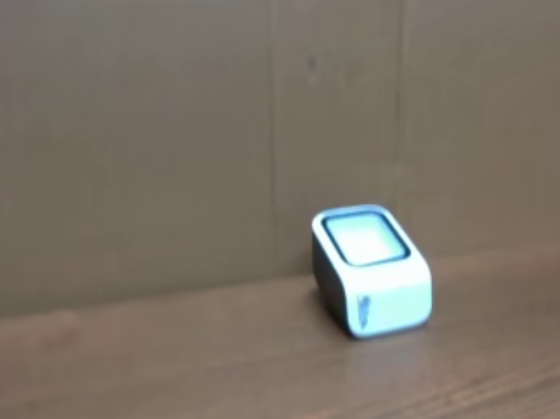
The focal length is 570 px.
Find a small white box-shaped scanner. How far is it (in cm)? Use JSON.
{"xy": [371, 269], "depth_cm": 52.5}
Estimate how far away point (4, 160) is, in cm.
55.2
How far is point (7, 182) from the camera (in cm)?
56.0
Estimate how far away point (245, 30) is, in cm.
55.6
